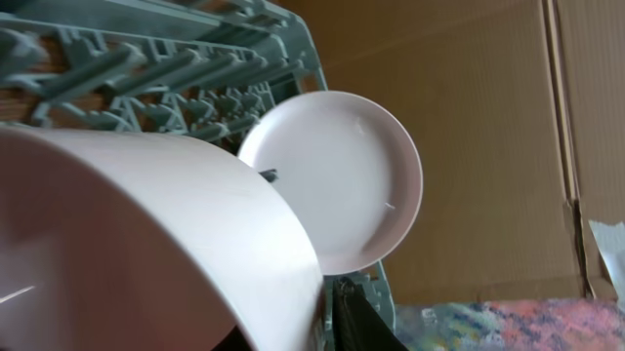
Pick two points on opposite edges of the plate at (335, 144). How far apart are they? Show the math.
Actual size: about 17.9 cm
Edge pixels: (290, 99), (395, 244)
Size in pixels = sqrt((395 - 290)^2 + (244 - 99)^2) = 179 px
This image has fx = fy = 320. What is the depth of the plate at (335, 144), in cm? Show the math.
Distance from the camera = focal length * actual size / size in pixels = 320 * 17.9 / 179 = 32.0 cm
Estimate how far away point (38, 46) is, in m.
0.20
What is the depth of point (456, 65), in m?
0.60
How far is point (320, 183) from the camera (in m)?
0.34
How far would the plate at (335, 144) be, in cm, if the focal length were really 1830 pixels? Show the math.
Distance from the camera = focal length * actual size / size in pixels = 1830 * 17.9 / 179 = 183.0 cm
